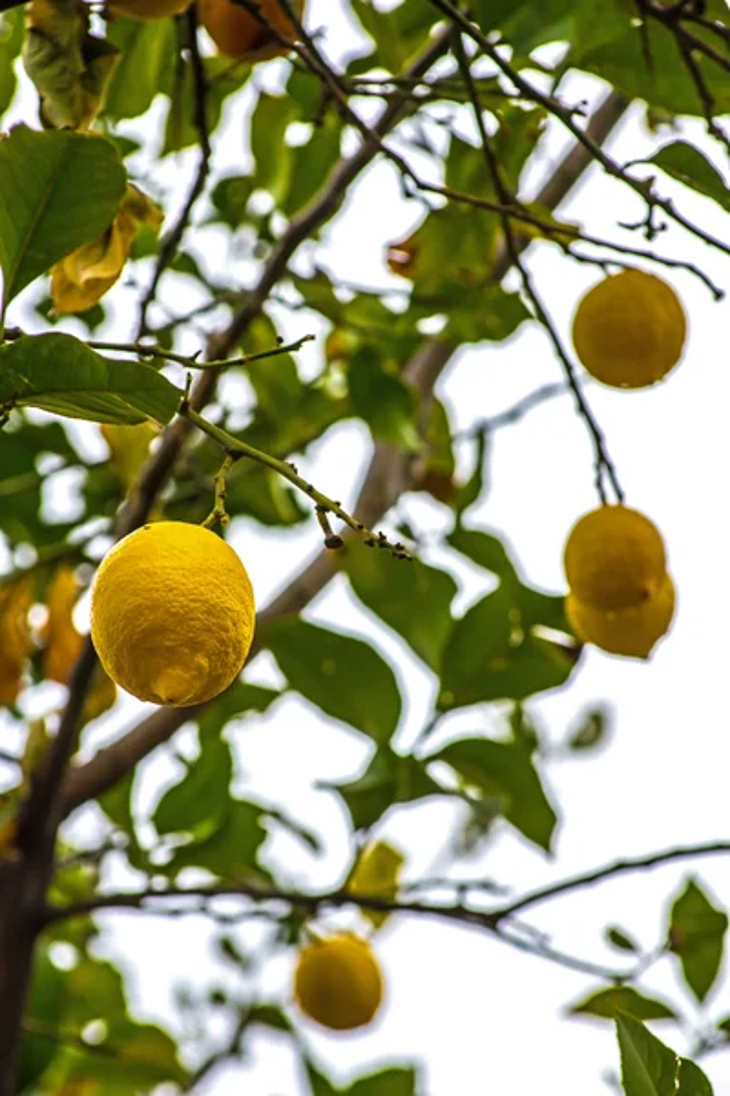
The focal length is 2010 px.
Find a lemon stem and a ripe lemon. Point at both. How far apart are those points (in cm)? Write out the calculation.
Lemon stem: pixel (289, 475), depth: about 82.4 cm
Ripe lemon: pixel (172, 614), depth: about 80.8 cm
Gap in the image plane: about 7.3 cm
Depth gap = 82.4 - 80.8 = 1.6 cm
Straight-line distance = sqrt(gap in the image plane^2 + depth gap^2) = sqrt(7.3^2 + 1.6^2) = 7.5 cm
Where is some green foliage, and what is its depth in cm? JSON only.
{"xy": [338, 676], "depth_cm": 121.5}
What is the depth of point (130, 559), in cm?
81.7
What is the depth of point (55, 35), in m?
0.934
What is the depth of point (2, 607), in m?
1.265
